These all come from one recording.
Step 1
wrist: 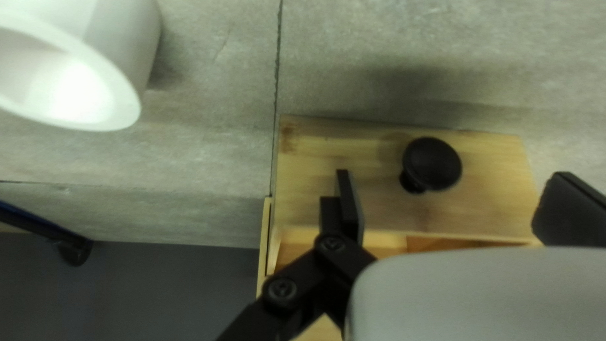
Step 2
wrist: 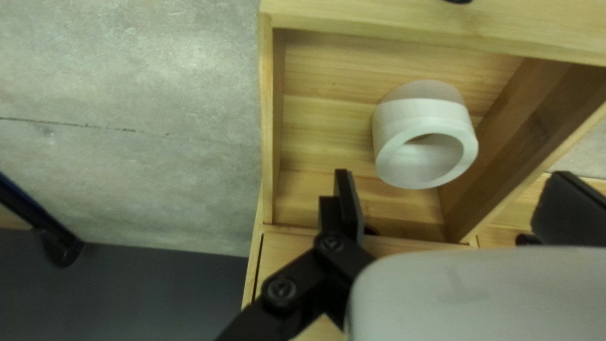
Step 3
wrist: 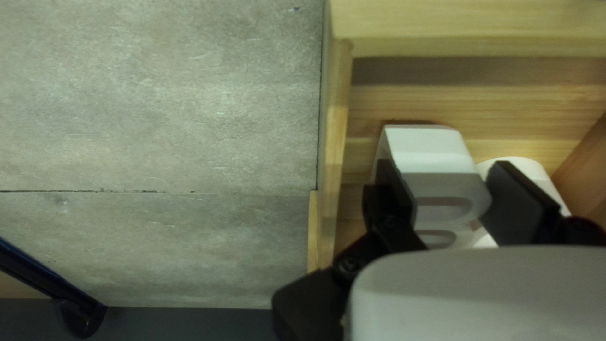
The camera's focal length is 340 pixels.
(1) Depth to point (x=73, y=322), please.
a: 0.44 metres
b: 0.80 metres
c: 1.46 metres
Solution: a: 0.44 metres
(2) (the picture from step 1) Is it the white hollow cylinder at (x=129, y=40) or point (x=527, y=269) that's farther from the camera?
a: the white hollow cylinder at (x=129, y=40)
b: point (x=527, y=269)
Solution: a: the white hollow cylinder at (x=129, y=40)
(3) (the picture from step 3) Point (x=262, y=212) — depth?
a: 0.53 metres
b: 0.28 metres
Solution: b: 0.28 metres
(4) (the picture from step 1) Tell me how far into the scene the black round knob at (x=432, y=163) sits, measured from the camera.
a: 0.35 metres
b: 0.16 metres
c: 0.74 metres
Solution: b: 0.16 metres
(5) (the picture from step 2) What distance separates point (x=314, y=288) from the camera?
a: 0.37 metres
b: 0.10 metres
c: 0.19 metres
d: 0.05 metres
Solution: b: 0.10 metres
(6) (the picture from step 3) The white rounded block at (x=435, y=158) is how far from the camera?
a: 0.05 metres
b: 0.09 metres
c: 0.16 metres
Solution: c: 0.16 metres
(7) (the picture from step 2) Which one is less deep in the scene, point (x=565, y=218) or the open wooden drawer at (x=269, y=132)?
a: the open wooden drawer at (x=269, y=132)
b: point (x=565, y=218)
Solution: b: point (x=565, y=218)
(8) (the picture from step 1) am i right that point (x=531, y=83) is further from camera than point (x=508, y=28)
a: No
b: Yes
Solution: b: Yes
